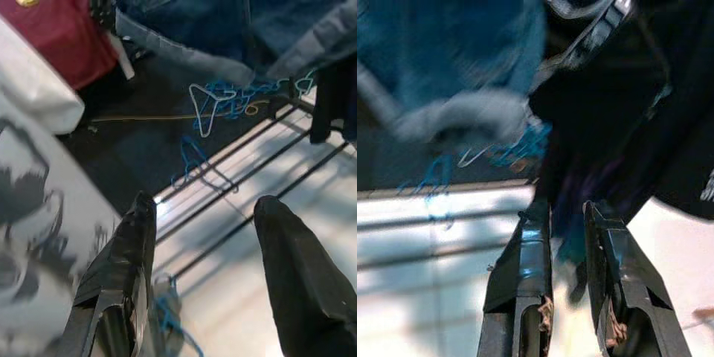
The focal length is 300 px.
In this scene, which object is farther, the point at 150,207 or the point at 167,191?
the point at 167,191

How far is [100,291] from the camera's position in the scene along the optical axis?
0.06 m

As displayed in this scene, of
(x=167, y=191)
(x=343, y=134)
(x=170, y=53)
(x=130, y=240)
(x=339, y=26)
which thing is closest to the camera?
(x=130, y=240)

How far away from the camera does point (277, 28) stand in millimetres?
321

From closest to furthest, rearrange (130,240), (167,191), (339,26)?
(130,240) → (339,26) → (167,191)

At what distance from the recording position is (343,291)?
64 millimetres

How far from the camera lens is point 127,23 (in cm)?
39.5

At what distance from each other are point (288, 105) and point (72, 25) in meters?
0.87

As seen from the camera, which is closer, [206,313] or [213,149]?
[206,313]

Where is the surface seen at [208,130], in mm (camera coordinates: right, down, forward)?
(112, -179, 1134)

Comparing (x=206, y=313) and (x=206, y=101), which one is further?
(x=206, y=101)

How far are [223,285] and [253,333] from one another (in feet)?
0.42

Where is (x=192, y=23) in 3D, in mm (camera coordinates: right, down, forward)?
(16, -183, 357)

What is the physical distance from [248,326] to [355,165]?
53.7cm

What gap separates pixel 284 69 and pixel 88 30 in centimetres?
105.3

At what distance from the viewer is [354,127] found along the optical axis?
658mm

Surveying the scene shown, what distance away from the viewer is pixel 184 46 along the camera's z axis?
0.38 m

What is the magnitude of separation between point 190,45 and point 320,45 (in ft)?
0.49

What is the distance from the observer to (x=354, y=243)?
73.3 cm

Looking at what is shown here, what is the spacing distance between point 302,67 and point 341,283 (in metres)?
0.32

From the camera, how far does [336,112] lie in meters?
0.68

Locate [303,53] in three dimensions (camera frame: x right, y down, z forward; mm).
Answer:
(134, -134, 323)

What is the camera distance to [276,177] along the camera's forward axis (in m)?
0.91
